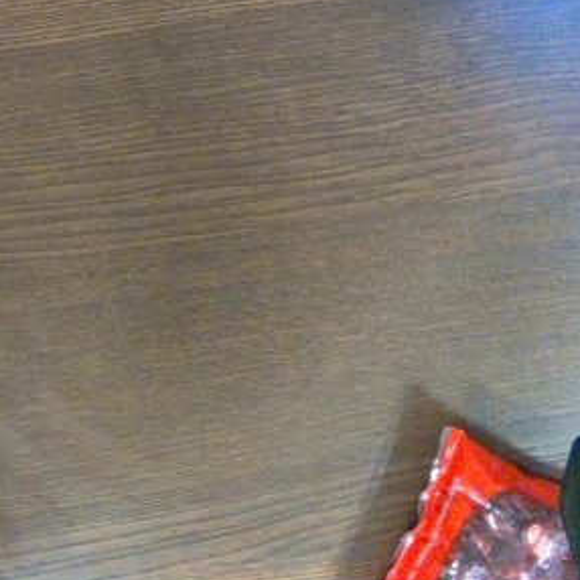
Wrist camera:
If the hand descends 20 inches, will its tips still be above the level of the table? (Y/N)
N
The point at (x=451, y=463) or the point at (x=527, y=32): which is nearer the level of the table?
the point at (x=527, y=32)
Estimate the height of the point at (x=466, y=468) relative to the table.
0.9 inches
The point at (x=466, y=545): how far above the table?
1.1 inches
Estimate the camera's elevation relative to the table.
12.8 inches
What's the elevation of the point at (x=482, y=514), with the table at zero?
1.1 inches
